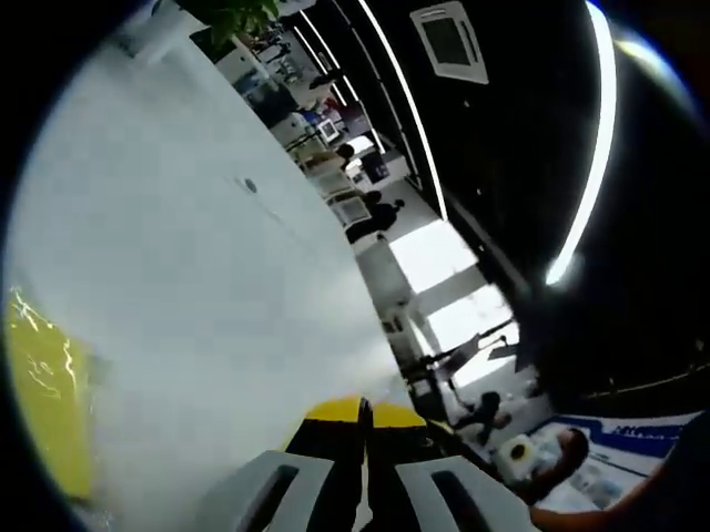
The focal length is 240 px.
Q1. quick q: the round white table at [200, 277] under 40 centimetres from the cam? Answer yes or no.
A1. yes

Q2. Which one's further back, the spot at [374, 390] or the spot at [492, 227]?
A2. spot at [492, 227]

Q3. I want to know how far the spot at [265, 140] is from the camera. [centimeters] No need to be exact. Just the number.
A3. 63

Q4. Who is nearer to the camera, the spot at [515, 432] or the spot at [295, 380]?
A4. spot at [295, 380]

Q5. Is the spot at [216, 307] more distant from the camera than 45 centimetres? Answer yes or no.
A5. no

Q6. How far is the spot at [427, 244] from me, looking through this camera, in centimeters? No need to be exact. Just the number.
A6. 547

